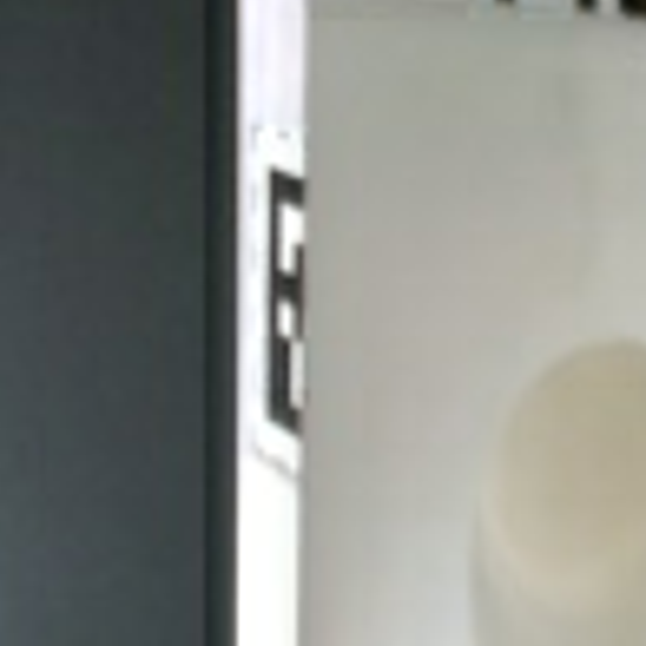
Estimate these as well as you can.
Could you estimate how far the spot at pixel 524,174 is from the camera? About 8.7 centimetres from the camera.
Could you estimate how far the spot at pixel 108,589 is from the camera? About 16.4 centimetres from the camera.
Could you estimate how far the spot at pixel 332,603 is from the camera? About 9.4 centimetres from the camera.
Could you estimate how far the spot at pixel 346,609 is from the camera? About 9.3 centimetres from the camera.
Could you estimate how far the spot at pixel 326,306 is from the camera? About 9.0 centimetres from the camera.
